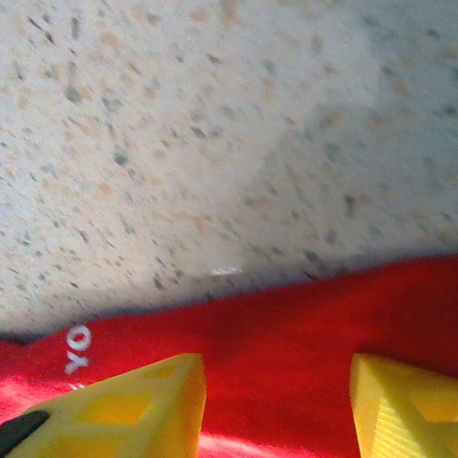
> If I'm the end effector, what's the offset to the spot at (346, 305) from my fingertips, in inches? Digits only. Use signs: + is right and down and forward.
[0.6, -0.8, 0.0]
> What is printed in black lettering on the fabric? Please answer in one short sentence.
The visible lettering is white rather than black, and the letters "YO" can be read.
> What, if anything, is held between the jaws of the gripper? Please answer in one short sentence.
Nothing is gripped between the jaws, although red fabric lies beneath them.
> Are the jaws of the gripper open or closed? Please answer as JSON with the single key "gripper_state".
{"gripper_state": "open"}
